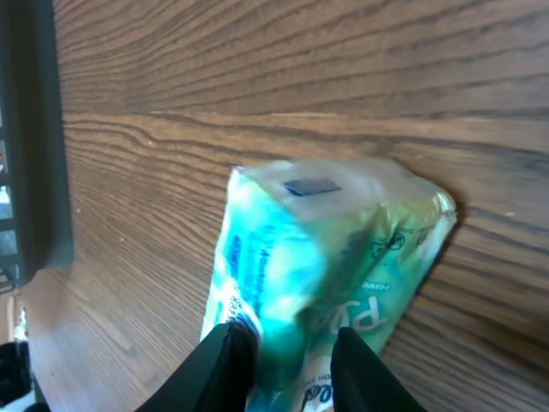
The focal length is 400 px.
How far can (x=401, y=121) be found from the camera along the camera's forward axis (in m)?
0.10

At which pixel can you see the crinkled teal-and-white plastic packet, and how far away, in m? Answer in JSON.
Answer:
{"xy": [320, 267], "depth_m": 0.076}

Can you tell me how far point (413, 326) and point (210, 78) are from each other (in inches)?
4.99

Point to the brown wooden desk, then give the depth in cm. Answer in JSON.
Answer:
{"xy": [526, 98], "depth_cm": 8.2}

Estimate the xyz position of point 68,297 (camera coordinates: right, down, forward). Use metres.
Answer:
(-0.211, 0.094, 0.408)

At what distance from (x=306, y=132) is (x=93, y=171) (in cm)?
22.5

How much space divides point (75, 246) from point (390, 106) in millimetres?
341

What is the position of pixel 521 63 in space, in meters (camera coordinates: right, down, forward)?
(0.053, -0.030, 0.082)

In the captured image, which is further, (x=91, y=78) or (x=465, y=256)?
(x=91, y=78)

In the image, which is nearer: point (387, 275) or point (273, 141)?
point (387, 275)

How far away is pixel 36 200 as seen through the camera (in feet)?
1.12

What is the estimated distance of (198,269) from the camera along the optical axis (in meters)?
0.20

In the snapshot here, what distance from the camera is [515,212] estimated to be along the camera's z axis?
0.09 m

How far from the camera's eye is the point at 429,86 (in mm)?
98

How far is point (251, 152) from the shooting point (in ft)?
0.51

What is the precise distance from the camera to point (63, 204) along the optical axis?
360mm

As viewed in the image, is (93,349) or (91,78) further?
(93,349)

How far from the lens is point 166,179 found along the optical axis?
21.3cm

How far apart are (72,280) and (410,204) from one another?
38.8cm
